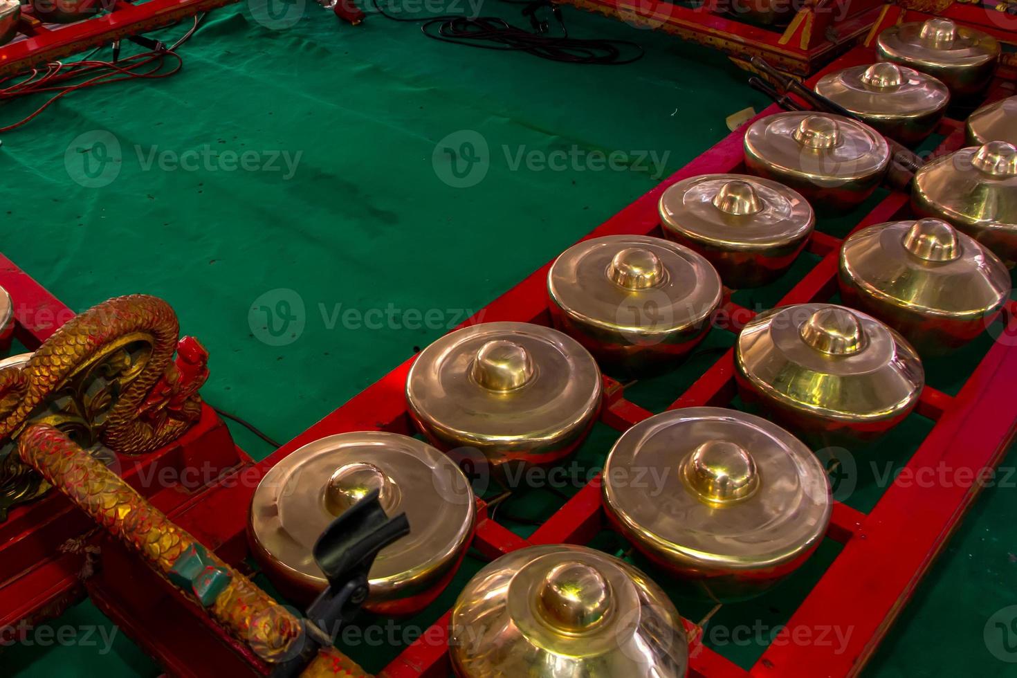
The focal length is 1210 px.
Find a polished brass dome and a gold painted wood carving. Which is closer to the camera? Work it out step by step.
Polished brass dome: pixel (344, 486), depth ≈ 115.3 cm
Gold painted wood carving: pixel (160, 542), depth ≈ 102.7 cm
Compare the depths: 102.7 < 115.3
Answer: gold painted wood carving
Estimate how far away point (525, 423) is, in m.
1.25
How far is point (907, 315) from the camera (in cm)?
141.2
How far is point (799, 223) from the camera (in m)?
1.51
